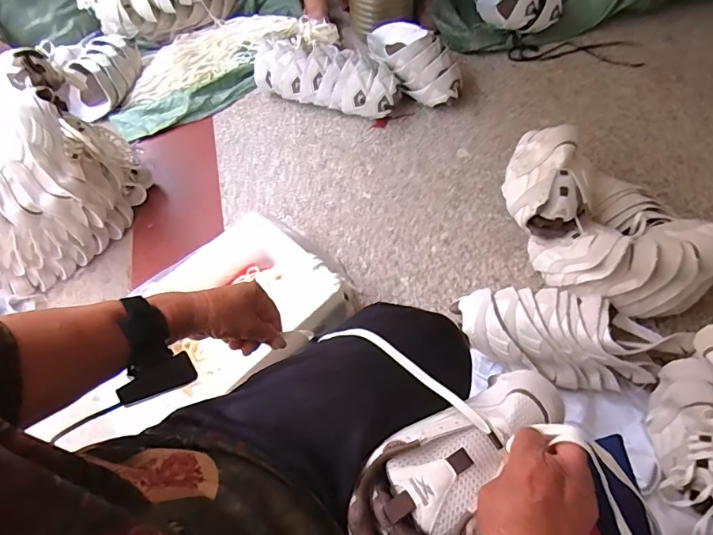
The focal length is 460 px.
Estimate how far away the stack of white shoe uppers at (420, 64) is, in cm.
128.4
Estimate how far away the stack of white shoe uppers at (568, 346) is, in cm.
82.5
